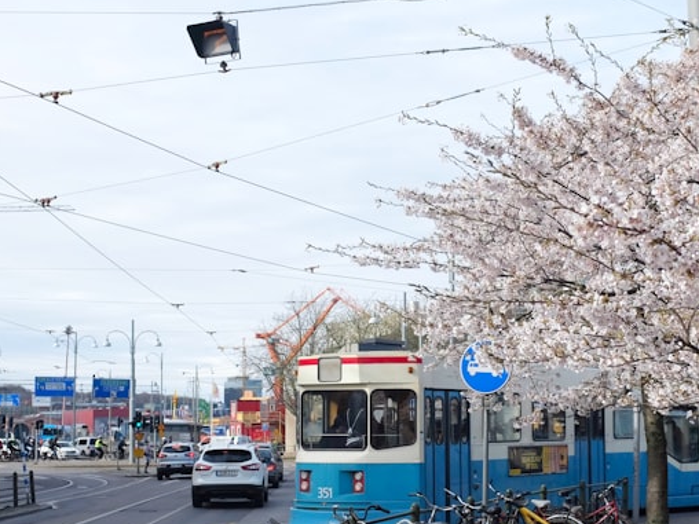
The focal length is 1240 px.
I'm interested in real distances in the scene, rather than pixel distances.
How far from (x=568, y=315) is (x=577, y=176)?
9.07 ft

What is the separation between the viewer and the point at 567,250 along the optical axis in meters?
9.35

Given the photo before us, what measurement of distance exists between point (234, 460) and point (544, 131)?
20.2m

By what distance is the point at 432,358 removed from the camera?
17172mm

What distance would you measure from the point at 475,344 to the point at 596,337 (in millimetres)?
3415

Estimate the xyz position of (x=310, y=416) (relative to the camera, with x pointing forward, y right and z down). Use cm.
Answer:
(1715, -54, 213)

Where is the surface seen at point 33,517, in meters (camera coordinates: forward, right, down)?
(27.20, -6.79, 5.54)

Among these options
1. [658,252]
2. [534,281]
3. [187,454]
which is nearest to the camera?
[658,252]

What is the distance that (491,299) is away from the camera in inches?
472

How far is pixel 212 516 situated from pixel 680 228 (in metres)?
20.9

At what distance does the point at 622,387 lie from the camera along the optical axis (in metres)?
14.1

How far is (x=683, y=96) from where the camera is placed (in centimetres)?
1045

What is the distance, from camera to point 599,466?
74.4 feet

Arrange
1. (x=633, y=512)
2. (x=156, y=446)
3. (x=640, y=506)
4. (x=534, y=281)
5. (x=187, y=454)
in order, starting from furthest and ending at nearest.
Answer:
(x=156, y=446) > (x=187, y=454) > (x=640, y=506) > (x=633, y=512) > (x=534, y=281)

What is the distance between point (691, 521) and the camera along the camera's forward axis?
23705 millimetres

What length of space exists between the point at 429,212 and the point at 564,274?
456cm

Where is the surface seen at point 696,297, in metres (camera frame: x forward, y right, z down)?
(6.87, 1.97, 0.20)

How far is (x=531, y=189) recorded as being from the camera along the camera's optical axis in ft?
37.6

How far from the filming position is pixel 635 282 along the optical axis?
8.33 m

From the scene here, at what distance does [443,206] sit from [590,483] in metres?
8.61

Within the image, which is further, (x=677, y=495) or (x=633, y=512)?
(x=677, y=495)

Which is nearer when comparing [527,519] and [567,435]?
[527,519]
